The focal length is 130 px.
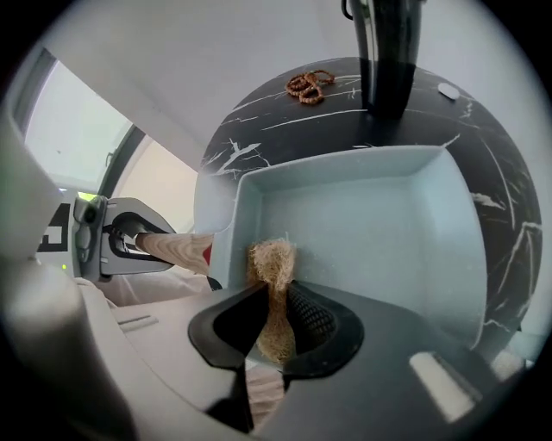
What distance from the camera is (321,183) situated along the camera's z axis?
126mm

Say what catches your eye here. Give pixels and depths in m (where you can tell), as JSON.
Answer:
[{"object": "black marble table", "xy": [504, 207]}, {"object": "pale square pan", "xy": [370, 225], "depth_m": 0.098}, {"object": "dark bottle", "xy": [389, 61]}]

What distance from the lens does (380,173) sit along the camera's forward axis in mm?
102

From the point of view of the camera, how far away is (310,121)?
0.169 metres

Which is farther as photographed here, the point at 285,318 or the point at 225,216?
the point at 225,216

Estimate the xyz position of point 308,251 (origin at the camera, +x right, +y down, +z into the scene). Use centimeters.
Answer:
(2.8, 3.0, 11.1)

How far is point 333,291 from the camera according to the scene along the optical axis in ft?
0.266

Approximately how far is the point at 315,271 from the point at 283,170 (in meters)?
0.094

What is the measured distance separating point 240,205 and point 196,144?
1.933 ft

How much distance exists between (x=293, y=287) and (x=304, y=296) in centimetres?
1.6

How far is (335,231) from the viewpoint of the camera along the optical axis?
0.355 ft

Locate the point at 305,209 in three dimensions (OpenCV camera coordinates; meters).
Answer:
(0.028, -0.008, 0.125)

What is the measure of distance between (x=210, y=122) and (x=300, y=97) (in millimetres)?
473

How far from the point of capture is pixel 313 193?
127mm

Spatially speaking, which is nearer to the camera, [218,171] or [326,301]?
[326,301]

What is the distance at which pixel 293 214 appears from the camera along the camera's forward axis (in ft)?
0.418

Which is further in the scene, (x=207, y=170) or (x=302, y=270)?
(x=207, y=170)

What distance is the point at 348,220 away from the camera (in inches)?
4.20
